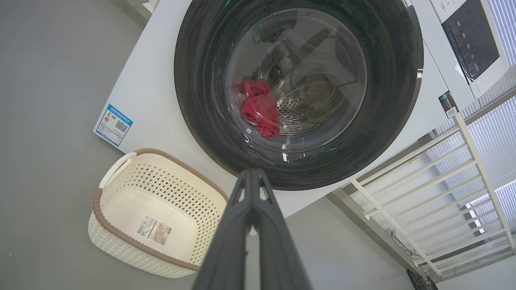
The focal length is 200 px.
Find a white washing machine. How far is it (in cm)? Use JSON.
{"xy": [264, 101], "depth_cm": 50.1}
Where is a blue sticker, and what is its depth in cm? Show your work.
Pixel: (115, 123)
Edge pixels: (103, 118), (126, 133)
Size in the image = sqrt((126 - 103)^2 + (133 - 118)^2) = 27 px
Physical size: about 6.2 cm
Distance from the camera = focal length * physical size / size in the image = 200 * 6.2 / 27 = 45.9 cm
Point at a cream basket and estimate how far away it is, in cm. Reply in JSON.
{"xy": [153, 191], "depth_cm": 49.6}
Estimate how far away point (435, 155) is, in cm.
116.1
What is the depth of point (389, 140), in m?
0.391
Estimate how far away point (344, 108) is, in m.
0.417
